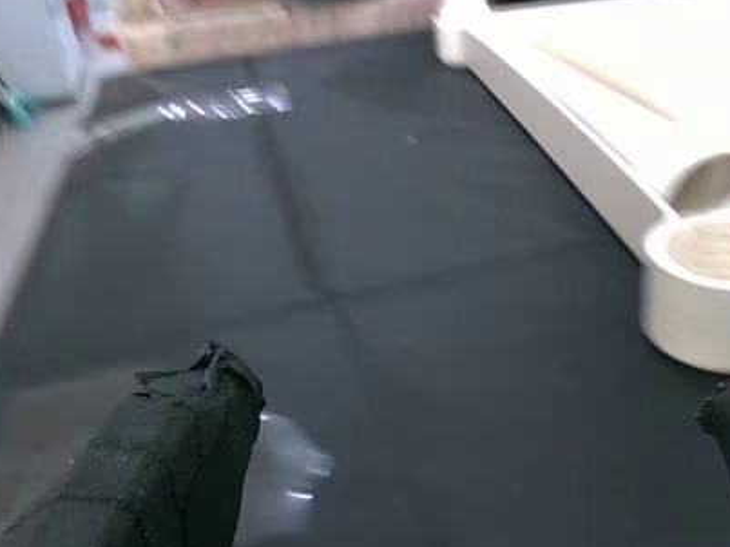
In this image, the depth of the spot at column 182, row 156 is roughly 511 millimetres.
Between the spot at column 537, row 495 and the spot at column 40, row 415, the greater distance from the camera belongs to the spot at column 40, row 415.
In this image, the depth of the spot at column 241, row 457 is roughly 94 millimetres.
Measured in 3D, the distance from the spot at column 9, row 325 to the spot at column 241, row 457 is 276 millimetres.
